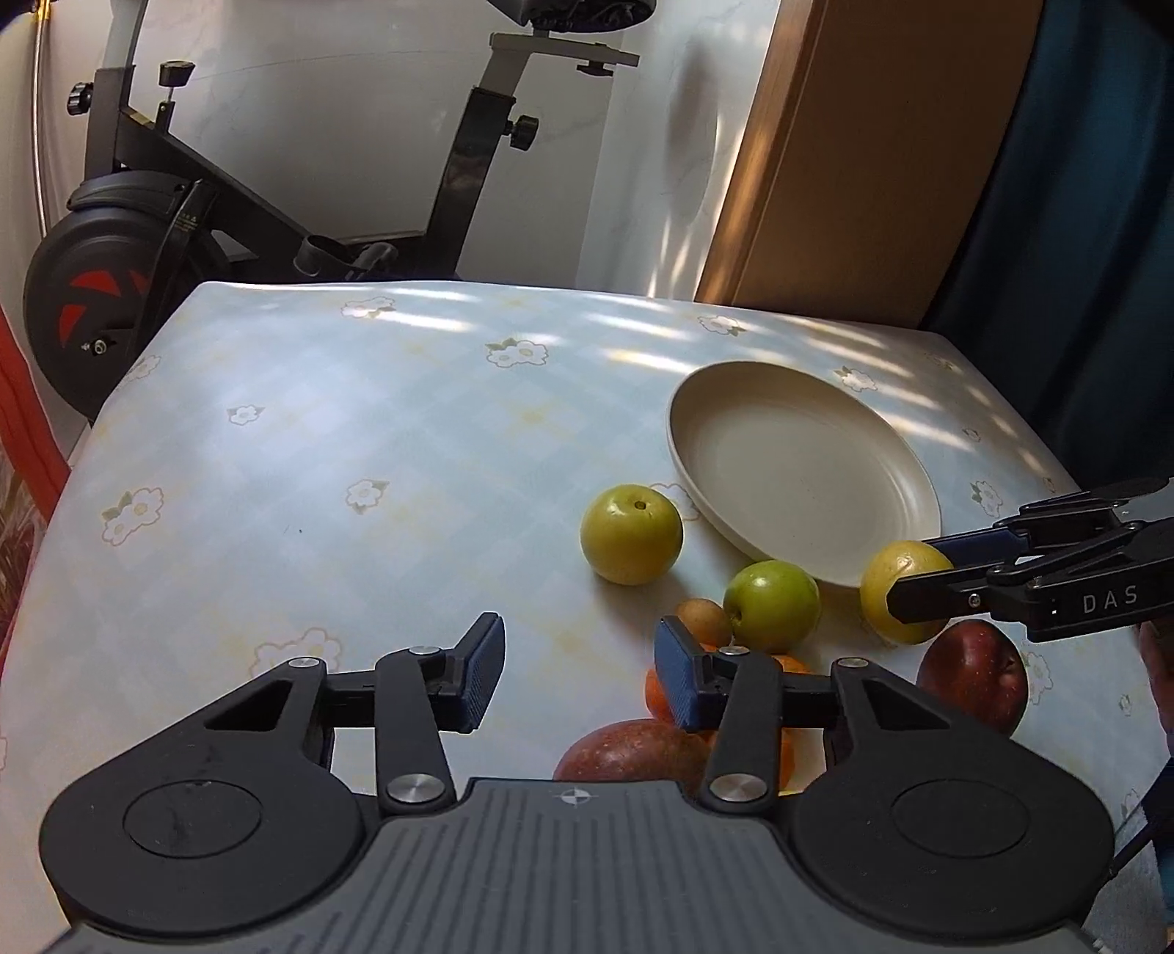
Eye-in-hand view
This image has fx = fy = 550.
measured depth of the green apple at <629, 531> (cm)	24.0
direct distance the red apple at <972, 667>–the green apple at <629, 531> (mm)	178
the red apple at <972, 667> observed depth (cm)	19.6
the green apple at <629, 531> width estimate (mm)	47
